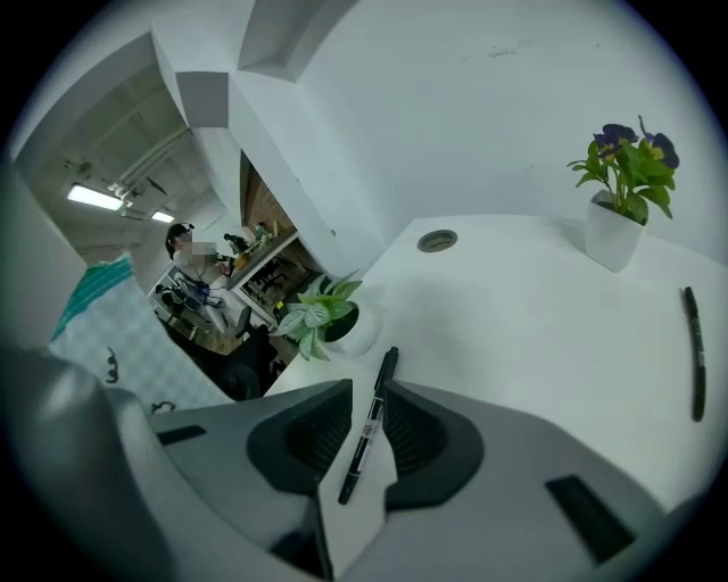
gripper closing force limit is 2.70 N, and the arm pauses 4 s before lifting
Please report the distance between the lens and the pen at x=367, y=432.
12.4 centimeters.
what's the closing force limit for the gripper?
2.70 N
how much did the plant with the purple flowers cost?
i can't tell its price from the photo.
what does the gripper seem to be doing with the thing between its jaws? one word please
grasping
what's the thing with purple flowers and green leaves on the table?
it's a flowering plant in a white pot.
